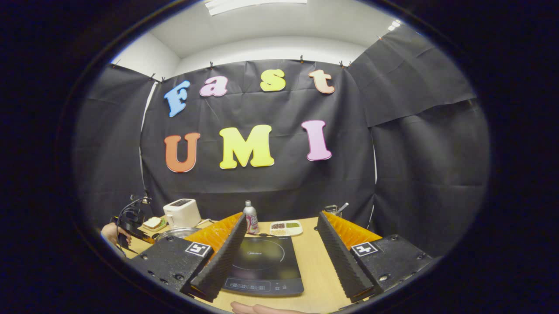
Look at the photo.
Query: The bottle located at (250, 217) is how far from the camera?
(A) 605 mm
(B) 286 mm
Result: (A) 605 mm
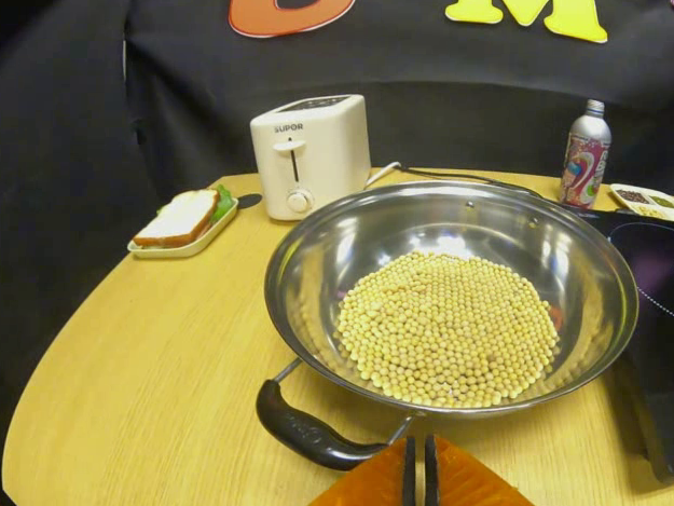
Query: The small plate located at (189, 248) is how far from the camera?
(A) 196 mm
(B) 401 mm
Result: (B) 401 mm
